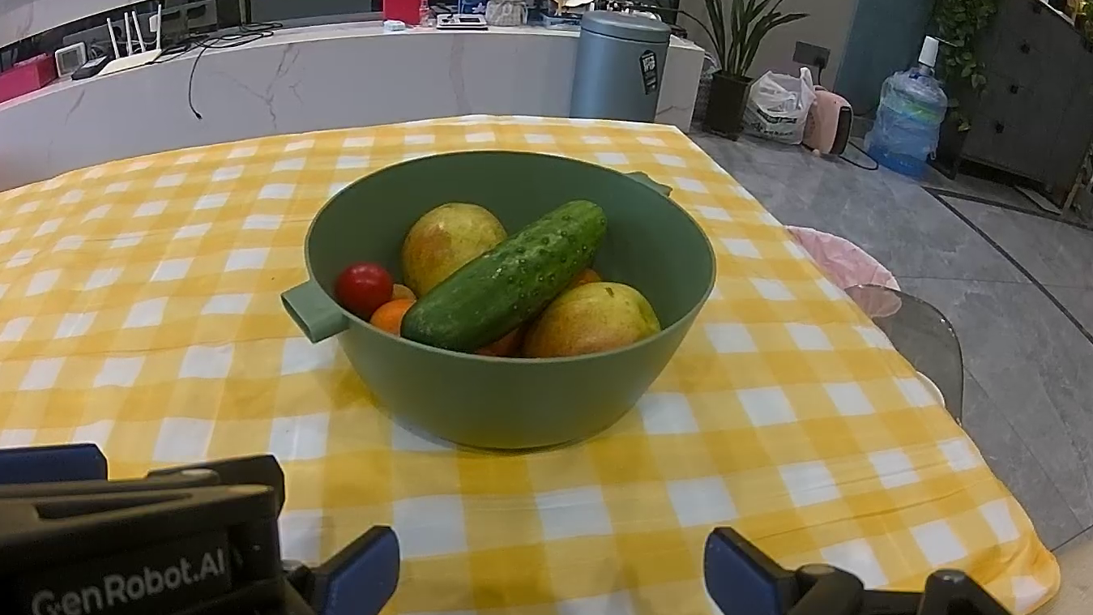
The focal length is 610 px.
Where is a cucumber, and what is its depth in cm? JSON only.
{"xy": [506, 288], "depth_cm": 24.8}
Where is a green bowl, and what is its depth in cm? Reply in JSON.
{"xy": [514, 398], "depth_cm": 22.8}
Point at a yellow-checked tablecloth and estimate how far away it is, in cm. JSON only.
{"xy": [766, 454], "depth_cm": 28.3}
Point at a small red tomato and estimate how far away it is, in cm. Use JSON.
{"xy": [365, 284], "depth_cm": 27.9}
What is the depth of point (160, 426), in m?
0.257
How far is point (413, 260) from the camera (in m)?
0.306
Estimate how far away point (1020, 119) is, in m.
1.881
